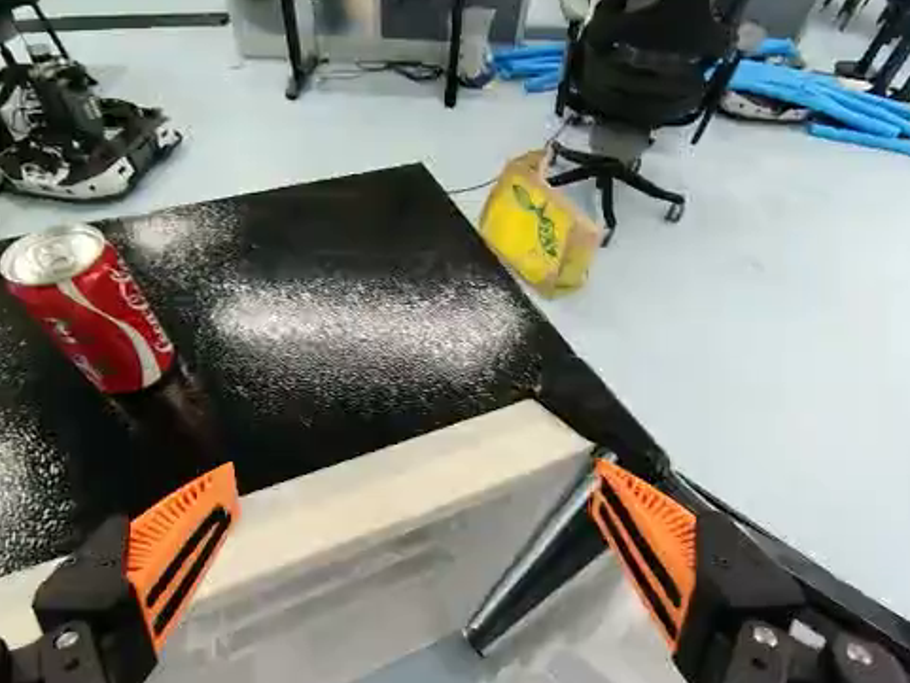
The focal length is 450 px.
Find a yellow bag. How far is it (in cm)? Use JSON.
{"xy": [542, 237], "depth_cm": 153.8}
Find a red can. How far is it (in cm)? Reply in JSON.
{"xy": [76, 284], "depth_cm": 25.7}
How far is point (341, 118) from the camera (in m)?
2.335
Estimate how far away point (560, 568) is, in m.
0.434
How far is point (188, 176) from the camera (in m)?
1.959
